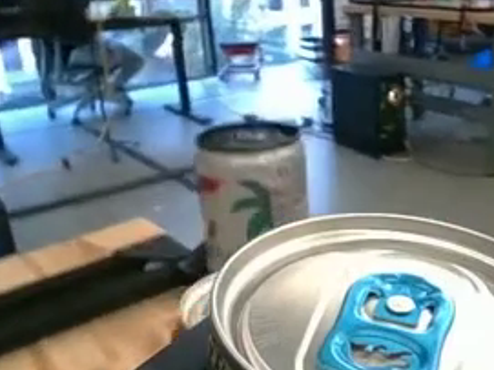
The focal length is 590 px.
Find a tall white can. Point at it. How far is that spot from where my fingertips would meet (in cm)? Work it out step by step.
Where the fingertips would meet: at (393, 344), depth ~ 10.9 cm
Tall white can: at (252, 159), depth ~ 28.4 cm
Forward = object depth - fingertip depth = 28.4 - 10.9 = 17.5 cm
Right of the fingertips ~ -5.0 cm
Down from the fingertips ~ -5.9 cm
Total distance = sqrt(forward**2 + right**2 + down**2) = sqrt(17.5**2 + (-5.0)**2 + (-5.9)**2) = 19.1 cm
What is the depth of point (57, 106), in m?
4.324
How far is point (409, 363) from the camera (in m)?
0.071
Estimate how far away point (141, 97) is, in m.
4.682
